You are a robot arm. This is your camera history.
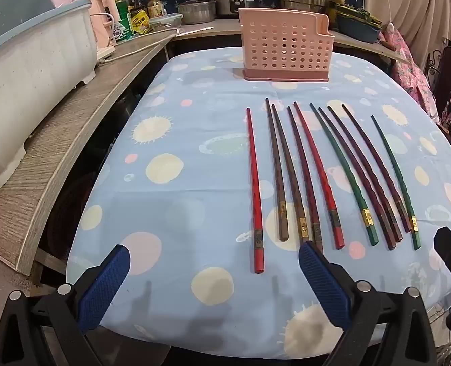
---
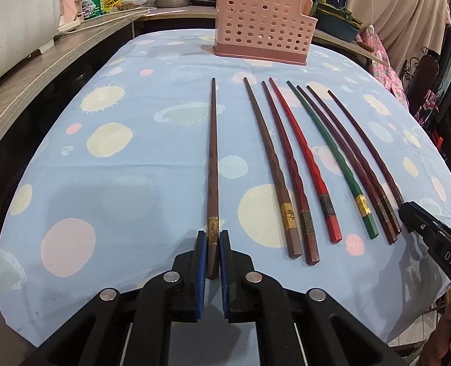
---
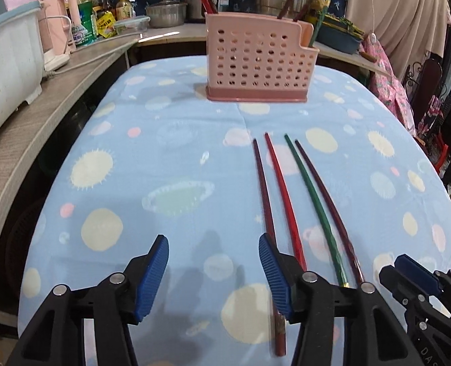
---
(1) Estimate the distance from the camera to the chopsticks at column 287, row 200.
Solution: Roughly 0.204 meters from the viewpoint.
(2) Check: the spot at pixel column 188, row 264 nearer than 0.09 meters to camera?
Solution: No.
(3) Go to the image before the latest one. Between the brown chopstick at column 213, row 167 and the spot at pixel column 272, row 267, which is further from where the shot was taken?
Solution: The brown chopstick at column 213, row 167 is deeper.
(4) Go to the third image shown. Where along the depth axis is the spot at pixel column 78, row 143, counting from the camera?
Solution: It's about 0.250 meters away.
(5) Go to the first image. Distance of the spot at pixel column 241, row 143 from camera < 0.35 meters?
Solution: Yes.
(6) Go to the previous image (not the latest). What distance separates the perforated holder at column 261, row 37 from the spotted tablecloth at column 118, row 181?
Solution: About 0.328 meters, straight-line.
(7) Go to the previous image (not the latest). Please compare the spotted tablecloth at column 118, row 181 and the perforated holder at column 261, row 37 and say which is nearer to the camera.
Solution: It looks like the spotted tablecloth is nearer.
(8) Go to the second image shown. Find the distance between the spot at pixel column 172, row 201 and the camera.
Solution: Around 0.142 meters.
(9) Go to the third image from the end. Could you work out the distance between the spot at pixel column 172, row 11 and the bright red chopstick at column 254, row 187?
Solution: The distance is about 1.349 meters.
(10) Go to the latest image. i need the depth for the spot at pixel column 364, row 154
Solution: About 0.265 meters from the camera.
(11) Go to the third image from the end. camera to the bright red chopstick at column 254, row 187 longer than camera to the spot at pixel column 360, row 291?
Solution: Yes.
